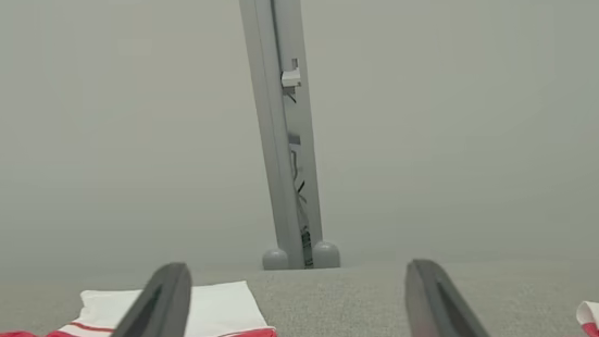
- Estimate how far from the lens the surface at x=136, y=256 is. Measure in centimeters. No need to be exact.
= 80
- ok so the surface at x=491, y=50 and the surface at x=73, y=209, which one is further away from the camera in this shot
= surface at x=73, y=209
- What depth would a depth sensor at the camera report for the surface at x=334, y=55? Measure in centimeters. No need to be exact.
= 69
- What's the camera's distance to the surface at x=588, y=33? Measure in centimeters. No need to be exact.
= 64
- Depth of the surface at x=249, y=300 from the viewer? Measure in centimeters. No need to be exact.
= 38
